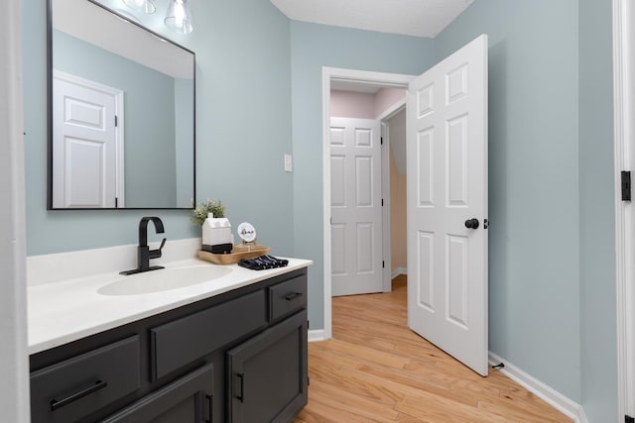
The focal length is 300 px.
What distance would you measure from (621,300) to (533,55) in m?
1.28

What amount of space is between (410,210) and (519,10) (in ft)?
4.60

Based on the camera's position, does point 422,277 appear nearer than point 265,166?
No

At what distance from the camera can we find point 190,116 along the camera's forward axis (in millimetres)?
1548

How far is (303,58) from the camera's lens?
2.24m

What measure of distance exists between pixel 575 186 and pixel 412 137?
1.19 m

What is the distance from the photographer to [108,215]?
1210mm

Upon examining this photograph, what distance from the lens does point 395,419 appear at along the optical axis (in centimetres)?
144

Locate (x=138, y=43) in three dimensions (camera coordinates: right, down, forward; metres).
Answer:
(-0.78, -0.73, 1.32)

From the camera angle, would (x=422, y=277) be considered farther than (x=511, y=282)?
Yes

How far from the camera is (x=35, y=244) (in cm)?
100

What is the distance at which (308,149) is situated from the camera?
2248 mm

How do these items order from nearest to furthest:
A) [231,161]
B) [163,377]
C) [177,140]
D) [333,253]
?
[163,377] → [177,140] → [231,161] → [333,253]

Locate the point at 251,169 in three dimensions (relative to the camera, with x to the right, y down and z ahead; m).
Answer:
(-0.41, -0.26, 1.88)

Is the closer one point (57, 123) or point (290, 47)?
point (57, 123)

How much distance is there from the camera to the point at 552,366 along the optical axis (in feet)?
5.06

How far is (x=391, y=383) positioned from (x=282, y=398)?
2.46 ft

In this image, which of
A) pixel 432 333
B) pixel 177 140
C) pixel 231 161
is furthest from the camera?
pixel 432 333

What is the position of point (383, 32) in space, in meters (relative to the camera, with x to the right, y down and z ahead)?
(0.51, -1.40, 2.37)

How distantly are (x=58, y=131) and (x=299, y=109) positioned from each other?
148cm

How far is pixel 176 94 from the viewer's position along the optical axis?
1484mm

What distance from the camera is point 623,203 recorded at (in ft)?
3.52

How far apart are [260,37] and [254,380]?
1.94 metres
